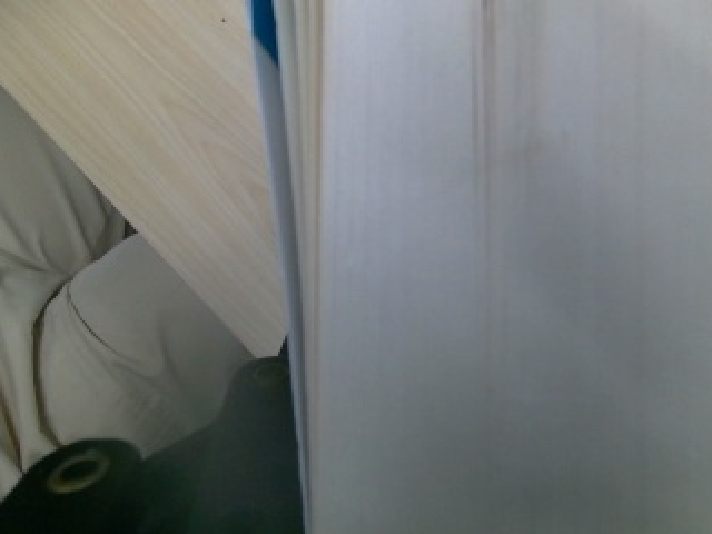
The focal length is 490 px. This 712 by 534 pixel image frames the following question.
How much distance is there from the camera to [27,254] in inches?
17.43

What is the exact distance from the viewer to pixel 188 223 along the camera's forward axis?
1.037 feet

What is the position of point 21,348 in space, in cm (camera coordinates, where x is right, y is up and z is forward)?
(-25.1, -6.1, 38.3)

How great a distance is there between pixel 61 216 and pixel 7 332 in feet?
0.379

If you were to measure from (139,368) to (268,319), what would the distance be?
0.459 ft

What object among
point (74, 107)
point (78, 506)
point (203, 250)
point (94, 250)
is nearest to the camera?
point (78, 506)

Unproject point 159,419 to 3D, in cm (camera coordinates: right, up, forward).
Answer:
(-14.7, -11.5, 37.4)

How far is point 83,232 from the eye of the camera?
1.528 feet

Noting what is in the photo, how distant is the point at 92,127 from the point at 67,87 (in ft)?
0.113

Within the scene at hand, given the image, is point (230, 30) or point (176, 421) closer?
point (230, 30)

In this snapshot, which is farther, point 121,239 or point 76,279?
point 121,239

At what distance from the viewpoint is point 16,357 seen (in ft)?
1.246

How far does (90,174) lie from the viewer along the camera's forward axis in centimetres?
33.3

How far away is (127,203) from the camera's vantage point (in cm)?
32.6

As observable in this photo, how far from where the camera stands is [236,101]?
31.4 centimetres

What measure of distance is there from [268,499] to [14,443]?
39.1cm

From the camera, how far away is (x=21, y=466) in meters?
0.358

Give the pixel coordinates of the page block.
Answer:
(546, 268)
